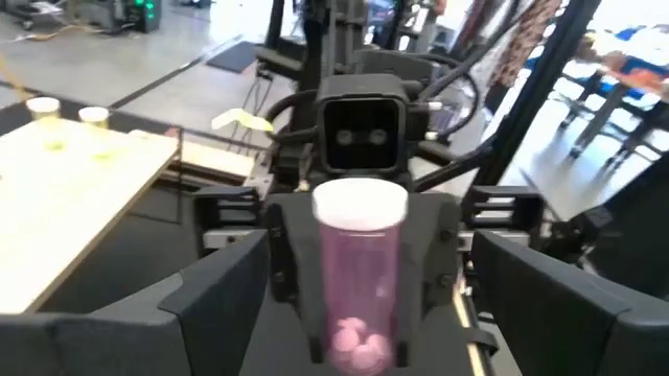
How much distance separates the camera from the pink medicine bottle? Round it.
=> around 0.11 m
